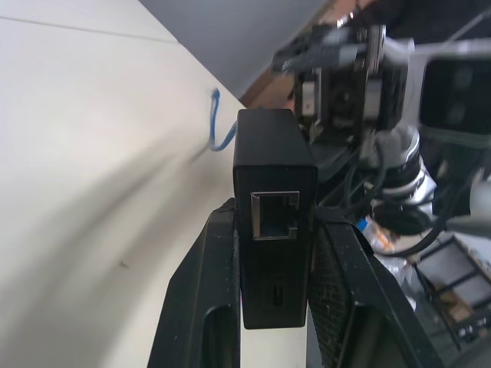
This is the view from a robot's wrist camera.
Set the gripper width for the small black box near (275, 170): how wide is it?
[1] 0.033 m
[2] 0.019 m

2

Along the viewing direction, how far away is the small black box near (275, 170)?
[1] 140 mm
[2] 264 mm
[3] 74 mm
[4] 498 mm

3

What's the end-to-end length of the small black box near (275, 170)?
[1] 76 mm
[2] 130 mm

1

